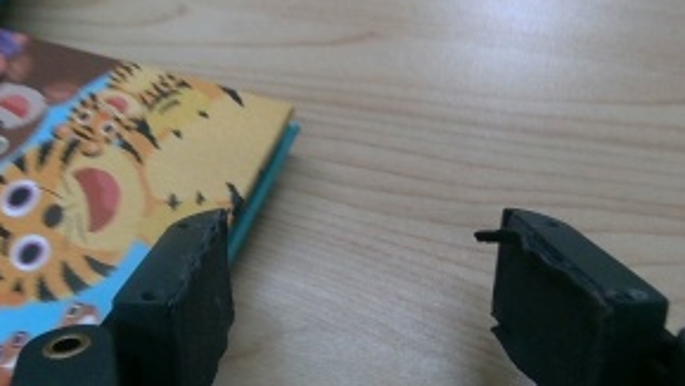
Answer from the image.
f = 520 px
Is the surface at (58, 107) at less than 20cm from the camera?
Yep
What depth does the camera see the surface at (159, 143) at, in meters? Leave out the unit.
0.118
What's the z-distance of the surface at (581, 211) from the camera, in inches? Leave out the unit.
4.8
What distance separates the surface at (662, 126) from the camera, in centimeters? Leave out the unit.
13.3
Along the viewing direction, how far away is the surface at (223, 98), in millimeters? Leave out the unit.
125
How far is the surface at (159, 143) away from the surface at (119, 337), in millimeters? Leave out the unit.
63
